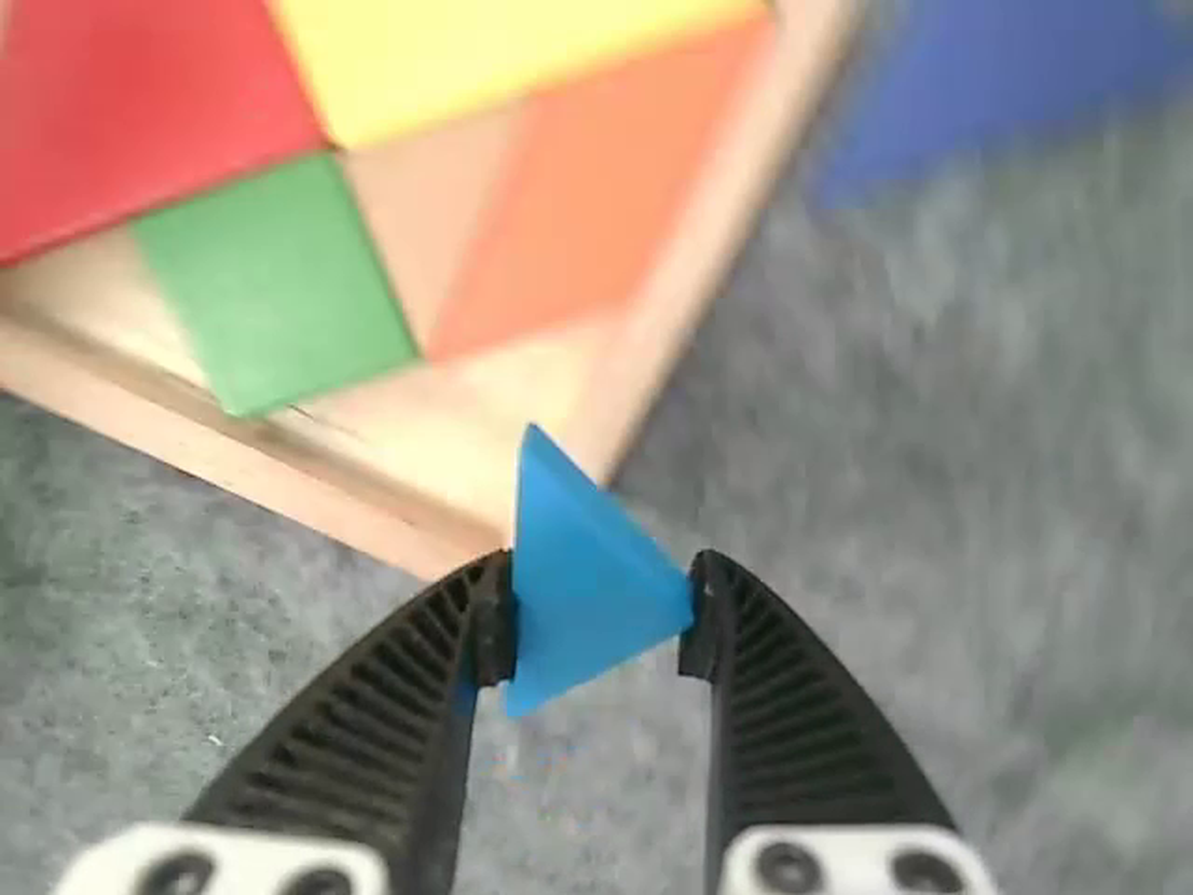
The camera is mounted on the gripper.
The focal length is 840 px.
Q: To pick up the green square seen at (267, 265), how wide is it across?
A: Maybe 3.7 cm.
